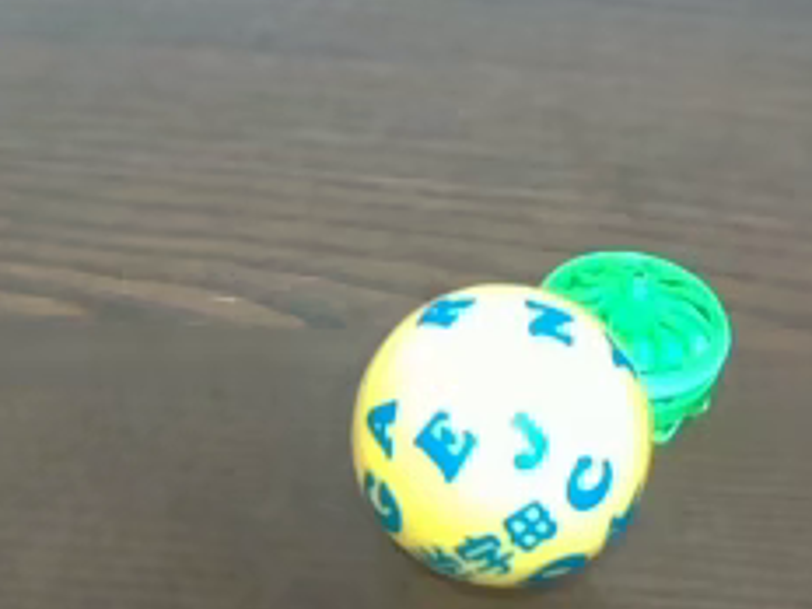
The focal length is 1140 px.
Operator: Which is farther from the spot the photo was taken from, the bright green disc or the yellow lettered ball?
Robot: The bright green disc
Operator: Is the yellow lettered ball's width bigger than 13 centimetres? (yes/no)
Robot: No
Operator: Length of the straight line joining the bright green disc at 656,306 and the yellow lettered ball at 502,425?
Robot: Roughly 8.3 centimetres
